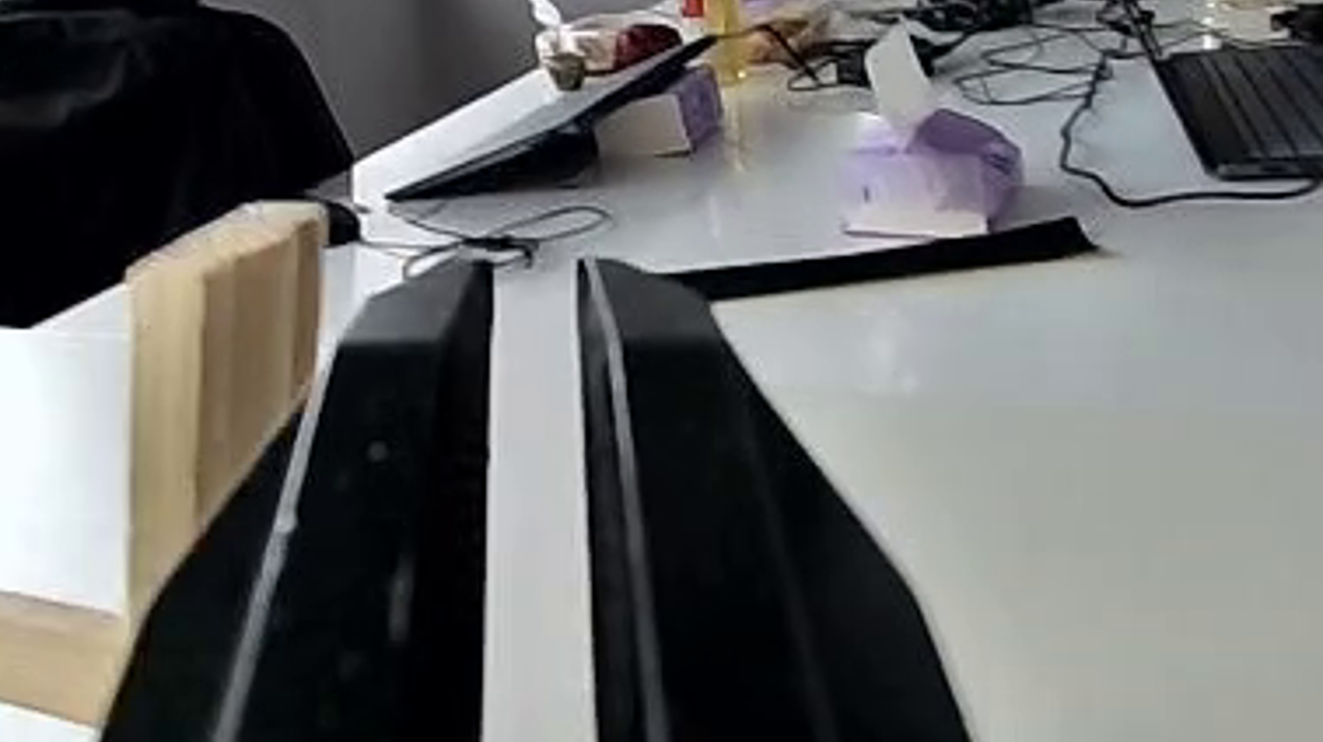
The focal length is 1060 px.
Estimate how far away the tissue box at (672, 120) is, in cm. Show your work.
Real span ≈ 12.5 cm
Edges: (610, 155), (720, 94)
Span in the image = √((720 − 610)² + (155 − 94)²) = 126 px
Distance from the camera = focal length × real span ÷ span in the image = 1060 × 12.5 ÷ 126 = 105.2 cm
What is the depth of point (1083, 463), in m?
0.453
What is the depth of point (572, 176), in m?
1.002
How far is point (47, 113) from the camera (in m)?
1.013
